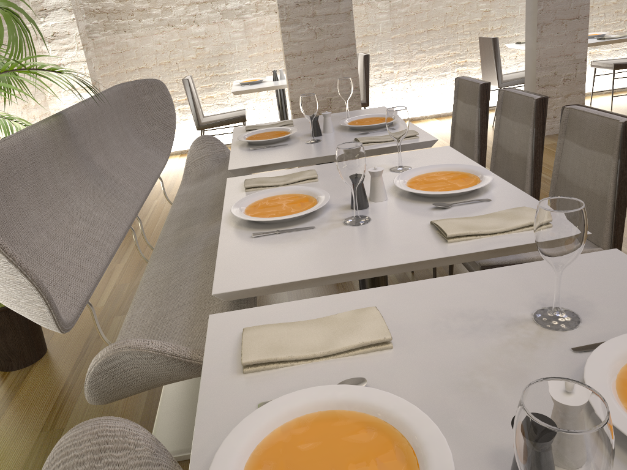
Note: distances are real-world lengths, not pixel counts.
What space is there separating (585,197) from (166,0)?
5082 millimetres

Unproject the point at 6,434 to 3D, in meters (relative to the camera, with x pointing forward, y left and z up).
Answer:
(2.05, 1.16, -0.84)

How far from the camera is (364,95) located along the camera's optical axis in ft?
18.0

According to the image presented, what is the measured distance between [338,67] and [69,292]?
11.8 feet

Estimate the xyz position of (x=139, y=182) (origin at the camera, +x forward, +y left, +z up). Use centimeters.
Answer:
(271, 87, 15)

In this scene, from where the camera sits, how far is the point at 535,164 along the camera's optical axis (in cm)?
234

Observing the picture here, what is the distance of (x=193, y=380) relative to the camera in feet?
7.16

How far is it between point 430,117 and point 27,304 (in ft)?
19.1

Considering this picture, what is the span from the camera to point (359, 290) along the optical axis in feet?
3.94

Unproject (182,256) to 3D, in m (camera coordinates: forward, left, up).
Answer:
(2.28, 0.55, -0.18)

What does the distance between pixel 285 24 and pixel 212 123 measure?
1324 mm

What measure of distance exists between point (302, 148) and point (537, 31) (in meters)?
3.34

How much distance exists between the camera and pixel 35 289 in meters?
1.20

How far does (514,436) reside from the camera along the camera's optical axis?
51cm

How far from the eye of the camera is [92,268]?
180 centimetres

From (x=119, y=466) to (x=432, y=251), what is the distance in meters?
0.82

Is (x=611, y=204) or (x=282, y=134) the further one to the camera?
(x=282, y=134)

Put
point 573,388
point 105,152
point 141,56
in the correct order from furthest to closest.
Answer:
1. point 141,56
2. point 105,152
3. point 573,388

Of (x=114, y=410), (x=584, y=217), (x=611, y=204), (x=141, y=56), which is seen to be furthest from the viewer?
(x=141, y=56)

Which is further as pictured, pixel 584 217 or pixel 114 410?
pixel 114 410

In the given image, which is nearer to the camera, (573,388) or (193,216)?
(573,388)

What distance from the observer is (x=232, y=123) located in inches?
213

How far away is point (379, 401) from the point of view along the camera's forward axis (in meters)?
0.81
